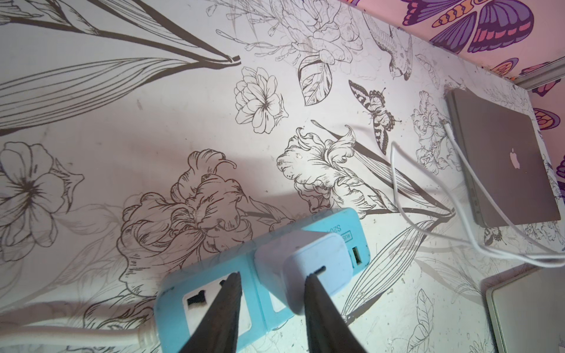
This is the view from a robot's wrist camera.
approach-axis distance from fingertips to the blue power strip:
1.3cm.
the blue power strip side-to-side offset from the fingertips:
Left: 0.6cm.
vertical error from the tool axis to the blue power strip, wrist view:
Down: 4.6cm.
